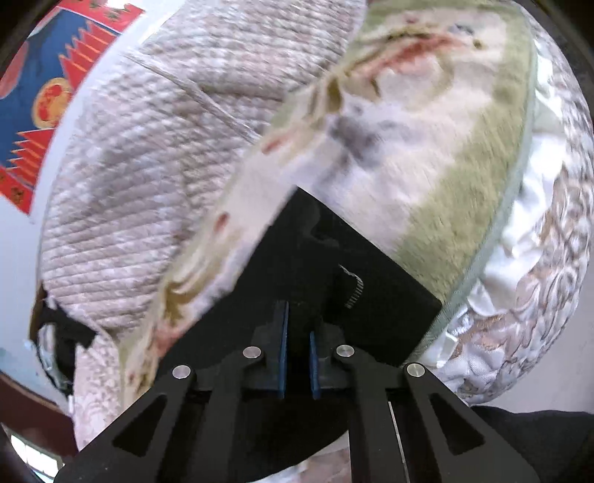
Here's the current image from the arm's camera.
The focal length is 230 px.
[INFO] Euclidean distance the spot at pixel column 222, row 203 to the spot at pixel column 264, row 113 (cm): 24.7
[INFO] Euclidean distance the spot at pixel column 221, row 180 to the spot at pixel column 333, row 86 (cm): 33.3
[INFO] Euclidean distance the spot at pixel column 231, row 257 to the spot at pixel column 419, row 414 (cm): 31.1
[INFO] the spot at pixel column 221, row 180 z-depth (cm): 51.4
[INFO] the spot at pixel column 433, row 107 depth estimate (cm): 17.2
